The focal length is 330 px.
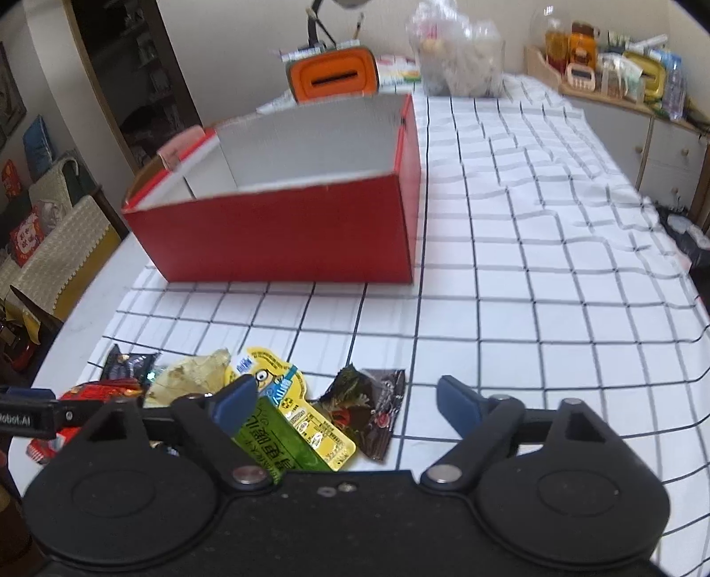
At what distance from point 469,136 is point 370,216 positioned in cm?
35.3

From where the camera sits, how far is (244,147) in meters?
0.422

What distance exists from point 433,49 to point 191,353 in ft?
2.265

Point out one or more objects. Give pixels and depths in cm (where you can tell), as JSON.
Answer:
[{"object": "red box", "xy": [289, 231], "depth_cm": 25.1}, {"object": "checked cloth", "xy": [532, 289], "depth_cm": 24.8}, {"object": "dark wrapper", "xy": [370, 410], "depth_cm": 18.3}, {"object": "yellow-and-green packet", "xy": [289, 421]}]

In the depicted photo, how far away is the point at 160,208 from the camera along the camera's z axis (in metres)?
0.254

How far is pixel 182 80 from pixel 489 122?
271.9cm

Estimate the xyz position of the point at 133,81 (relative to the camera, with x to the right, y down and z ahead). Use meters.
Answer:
(-2.255, -2.309, 2.317)

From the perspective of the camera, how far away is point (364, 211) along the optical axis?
22.2 centimetres

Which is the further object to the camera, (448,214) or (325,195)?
(448,214)

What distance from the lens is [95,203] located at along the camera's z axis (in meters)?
1.461

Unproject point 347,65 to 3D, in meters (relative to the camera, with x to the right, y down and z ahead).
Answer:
(-0.003, -0.504, 0.574)

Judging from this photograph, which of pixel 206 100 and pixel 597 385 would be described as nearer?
pixel 597 385

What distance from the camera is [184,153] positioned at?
35.3 centimetres

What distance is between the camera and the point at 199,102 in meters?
1.093

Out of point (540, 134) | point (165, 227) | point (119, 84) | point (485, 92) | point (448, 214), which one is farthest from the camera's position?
point (119, 84)

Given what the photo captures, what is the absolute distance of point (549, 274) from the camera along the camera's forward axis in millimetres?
253

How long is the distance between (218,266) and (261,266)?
0.049 metres

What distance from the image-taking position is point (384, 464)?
0.188m
